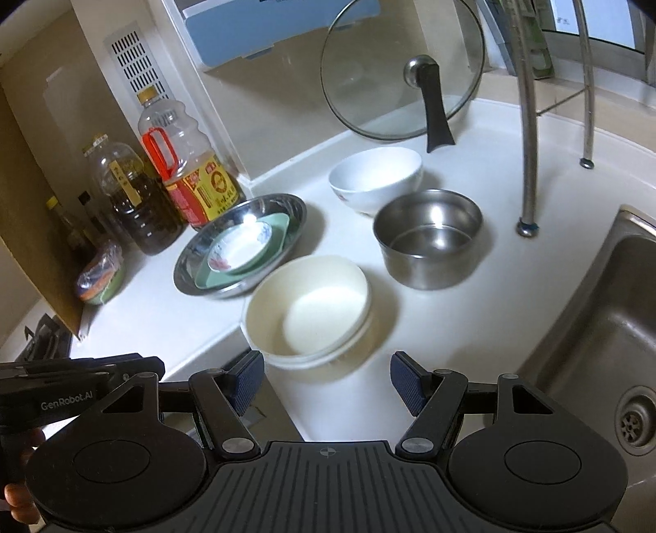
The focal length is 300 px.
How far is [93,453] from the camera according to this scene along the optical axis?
0.142 ft

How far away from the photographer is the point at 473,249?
26.0 centimetres

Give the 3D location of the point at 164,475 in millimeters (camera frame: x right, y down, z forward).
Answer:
(-30, 36, 44)

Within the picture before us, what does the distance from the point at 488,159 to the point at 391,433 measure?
17.34 inches

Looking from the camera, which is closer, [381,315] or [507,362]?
[507,362]

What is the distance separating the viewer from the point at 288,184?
20.08 inches

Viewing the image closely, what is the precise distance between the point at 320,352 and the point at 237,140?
37.9cm

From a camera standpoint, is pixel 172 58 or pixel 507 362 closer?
pixel 507 362

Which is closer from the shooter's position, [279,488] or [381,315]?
[279,488]

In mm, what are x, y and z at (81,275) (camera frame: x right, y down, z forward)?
(-480, -18, 468)

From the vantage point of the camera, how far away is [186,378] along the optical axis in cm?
33.7

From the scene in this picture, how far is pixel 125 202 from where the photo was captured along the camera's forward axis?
19.67 inches

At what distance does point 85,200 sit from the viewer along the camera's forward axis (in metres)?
0.56

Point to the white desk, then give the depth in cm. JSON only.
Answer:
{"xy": [472, 312], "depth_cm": 25.9}

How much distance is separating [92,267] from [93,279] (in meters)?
0.03

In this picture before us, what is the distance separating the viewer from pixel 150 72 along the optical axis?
46.0 centimetres

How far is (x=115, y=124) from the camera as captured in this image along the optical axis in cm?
51.2

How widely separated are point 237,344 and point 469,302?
26.0cm
